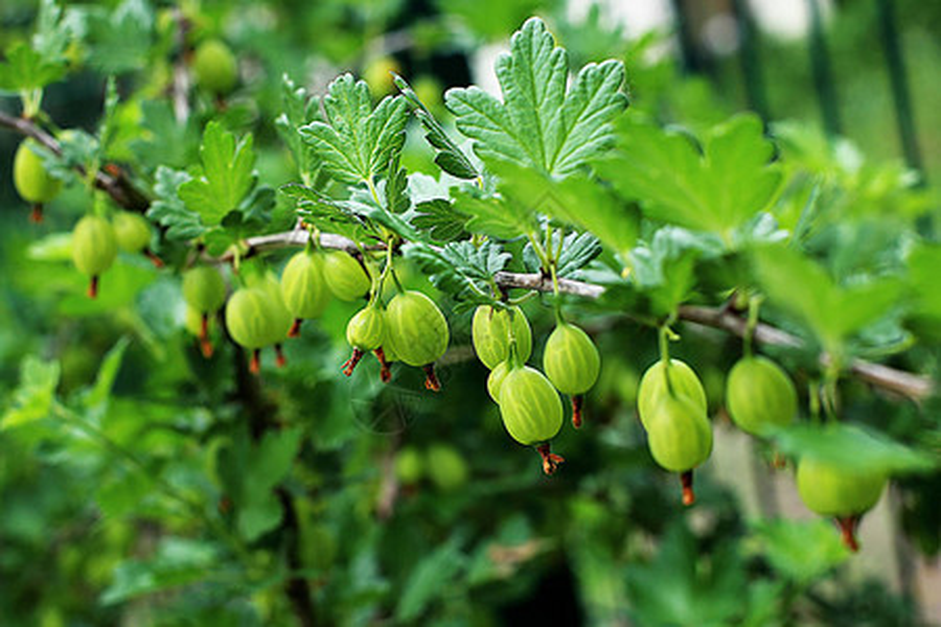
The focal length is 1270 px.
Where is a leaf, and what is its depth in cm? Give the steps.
Location: (695, 174)
Opposite edges: (594, 164), (778, 182)
Span in pixels = √((778 - 594)² + (182 - 164)²) = 185 px
Physical span ≈ 4.0 cm
Distance = focal length × physical span / span in pixels = 1270 × 4.0 / 185 = 27.5 cm
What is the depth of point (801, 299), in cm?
24.5
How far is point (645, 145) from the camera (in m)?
0.271
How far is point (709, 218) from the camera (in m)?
0.281
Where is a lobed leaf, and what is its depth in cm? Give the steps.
Location: (542, 107)
Opposite edges: (454, 113), (626, 99)
Span in pixels = √((626 - 454)² + (113 - 99)²) = 173 px
Physical span ≈ 4.2 cm
Distance = focal length × physical span / span in pixels = 1270 × 4.2 / 173 = 30.8 cm
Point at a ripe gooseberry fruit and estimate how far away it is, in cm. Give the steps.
Location: (680, 437)
Opposite edges: (670, 393), (691, 504)
Span in pixels = √((691 - 670)² + (504 - 393)²) = 113 px
Physical span ≈ 2.6 cm
Distance = focal length × physical span / span in pixels = 1270 × 2.6 / 113 = 29.2 cm
